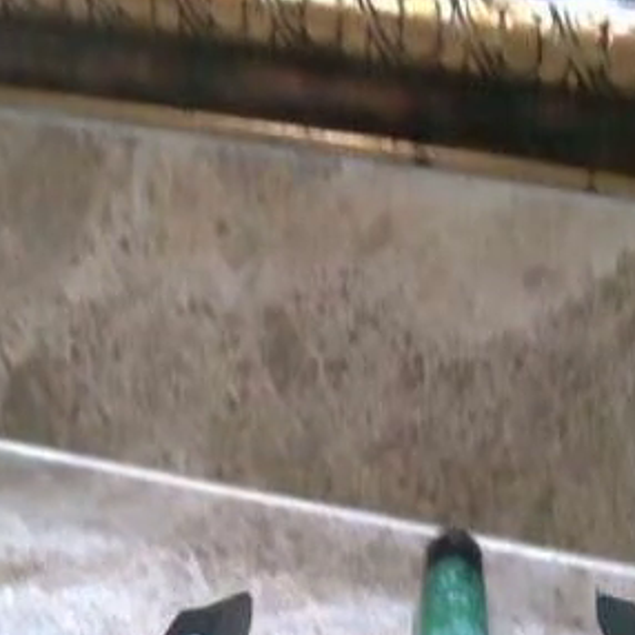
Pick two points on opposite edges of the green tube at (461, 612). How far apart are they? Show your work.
Real size: about 2.4 cm
Opposite edges: (418, 612), (485, 612)
Size in the image = 485 - 418 = 67 px
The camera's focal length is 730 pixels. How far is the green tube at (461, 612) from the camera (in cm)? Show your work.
Distance = focal length * real size / size in the image = 730 * 2.4 / 67 = 26.1 cm
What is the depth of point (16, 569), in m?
0.280
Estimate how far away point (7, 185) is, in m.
0.333
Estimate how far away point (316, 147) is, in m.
0.311
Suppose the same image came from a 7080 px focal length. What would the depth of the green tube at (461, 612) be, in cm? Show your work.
Distance = focal length * real size / size in the image = 7080 * 2.4 / 67 = 253.6 cm
